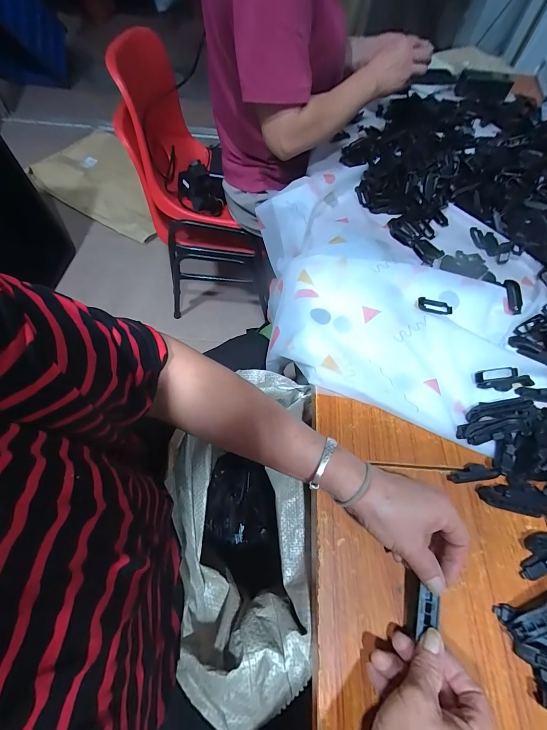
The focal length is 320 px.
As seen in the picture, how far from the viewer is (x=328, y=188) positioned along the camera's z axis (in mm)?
568

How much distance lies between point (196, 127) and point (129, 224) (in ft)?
2.553

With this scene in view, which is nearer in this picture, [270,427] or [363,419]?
[270,427]

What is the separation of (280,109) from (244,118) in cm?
9.4

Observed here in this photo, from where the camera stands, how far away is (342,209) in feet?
1.916

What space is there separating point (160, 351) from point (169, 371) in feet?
0.066

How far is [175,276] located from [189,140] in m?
0.389

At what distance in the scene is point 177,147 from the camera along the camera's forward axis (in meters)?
0.946

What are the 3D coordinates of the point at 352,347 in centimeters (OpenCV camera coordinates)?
(11.1, -2.5, 44.1)

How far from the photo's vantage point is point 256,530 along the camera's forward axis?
622 mm

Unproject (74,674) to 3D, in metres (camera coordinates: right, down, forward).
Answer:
(-0.114, 0.177, 0.181)

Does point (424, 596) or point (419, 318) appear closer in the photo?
point (424, 596)

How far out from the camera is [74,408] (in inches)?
8.82

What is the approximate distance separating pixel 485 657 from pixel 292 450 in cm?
27.1

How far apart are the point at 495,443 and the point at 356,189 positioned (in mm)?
503

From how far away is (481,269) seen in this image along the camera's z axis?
1.706 ft

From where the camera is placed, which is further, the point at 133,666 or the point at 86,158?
the point at 86,158

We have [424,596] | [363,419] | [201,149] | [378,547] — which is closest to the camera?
[424,596]

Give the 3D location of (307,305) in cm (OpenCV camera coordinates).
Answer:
(5.1, -9.1, 48.0)

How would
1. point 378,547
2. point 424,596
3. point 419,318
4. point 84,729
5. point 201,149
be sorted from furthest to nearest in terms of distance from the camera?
1. point 201,149
2. point 419,318
3. point 378,547
4. point 424,596
5. point 84,729

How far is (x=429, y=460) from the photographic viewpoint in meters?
0.385

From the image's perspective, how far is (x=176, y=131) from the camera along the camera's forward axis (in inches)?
36.98

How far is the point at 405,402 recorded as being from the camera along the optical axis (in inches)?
16.07
